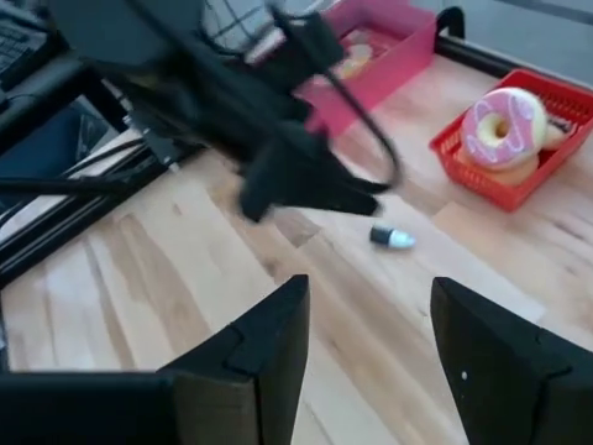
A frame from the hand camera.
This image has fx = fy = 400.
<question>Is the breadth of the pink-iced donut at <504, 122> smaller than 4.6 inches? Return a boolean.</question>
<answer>True</answer>
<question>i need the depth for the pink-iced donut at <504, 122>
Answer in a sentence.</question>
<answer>The distance from the camera to the pink-iced donut at <504, 122> comes out to 15.8 inches.</answer>
